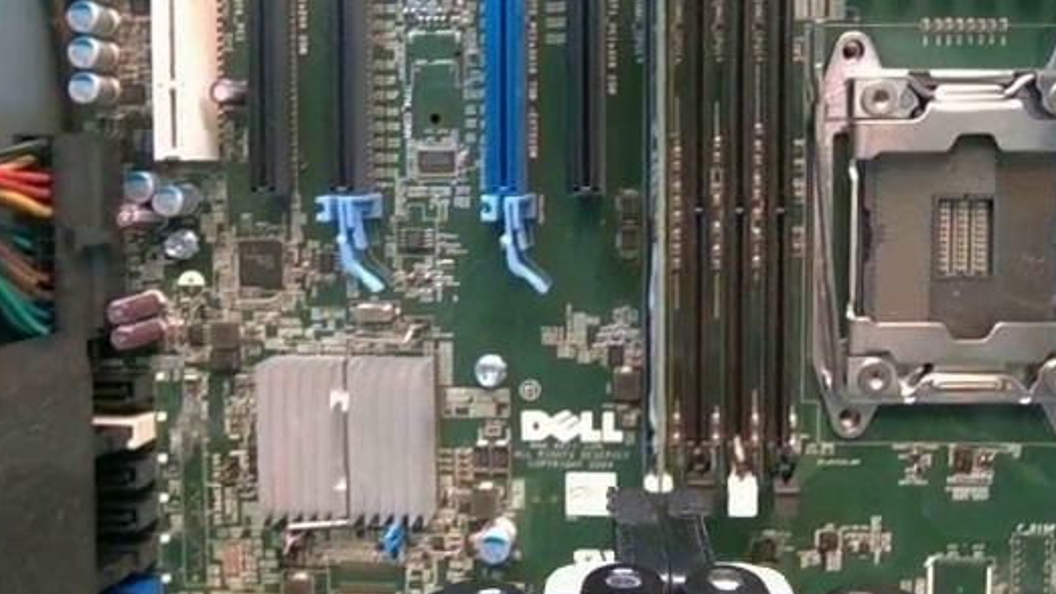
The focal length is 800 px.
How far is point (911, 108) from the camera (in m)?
0.202
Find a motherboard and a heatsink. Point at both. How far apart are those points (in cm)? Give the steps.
Motherboard: at (728, 104), depth ≈ 20.6 cm
Heatsink: at (345, 422), depth ≈ 20.6 cm
Gap across the image ≈ 12.9 cm
Depth gap = 20.6 - 20.6 = 0.0 cm
Total distance = sqrt(gap across the image^2 + depth gap^2) = sqrt(12.9^2 + 0.0^2) = 12.9 cm
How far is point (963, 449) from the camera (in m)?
0.208
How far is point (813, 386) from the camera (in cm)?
20.8
